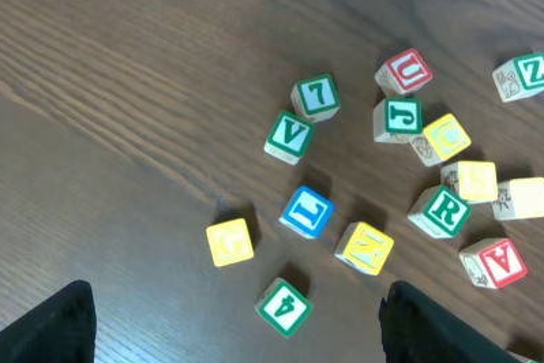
Question: the red-faced cube @ (491, 258), width
Answer: It's about 1.5 inches across.

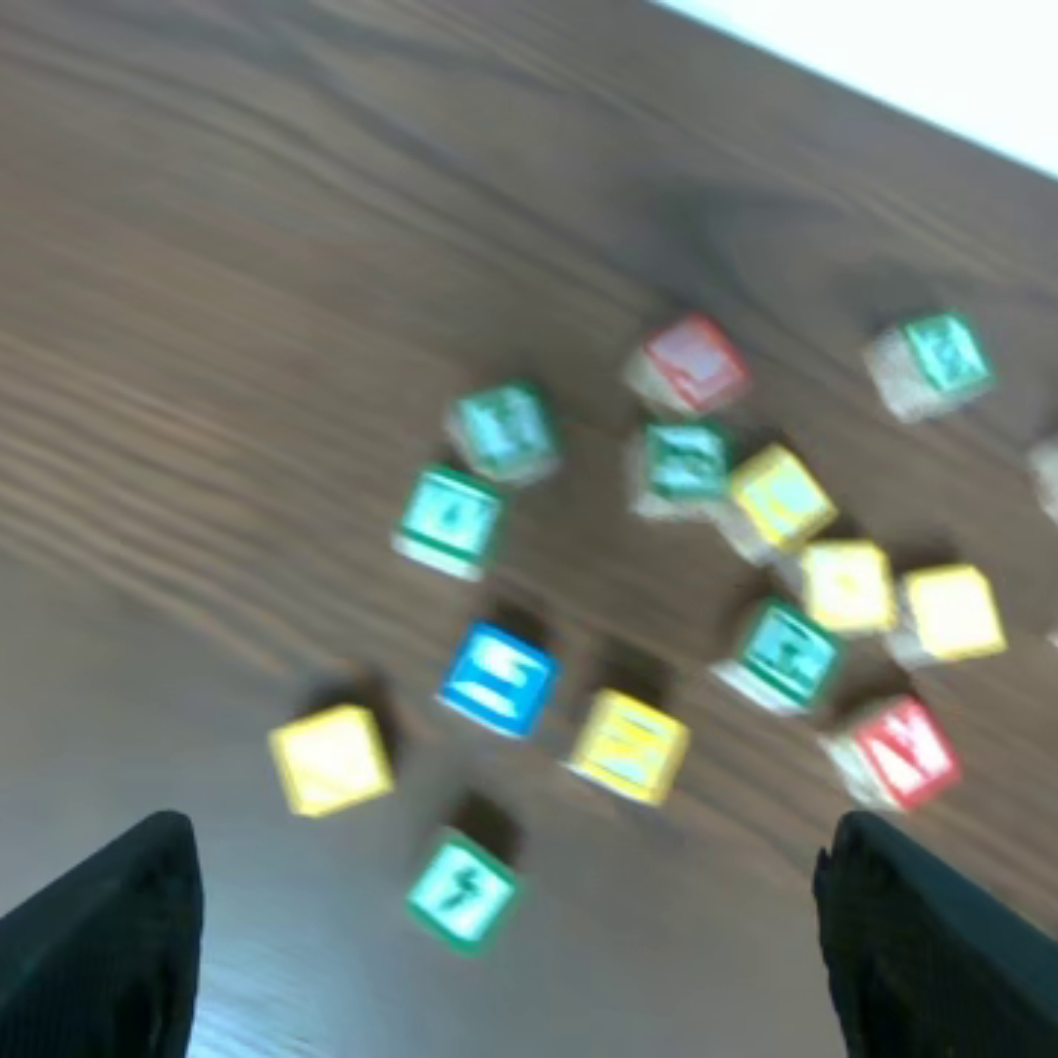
Question: the green cube @ (459, 897), width
Answer: It's about 1.2 inches across.

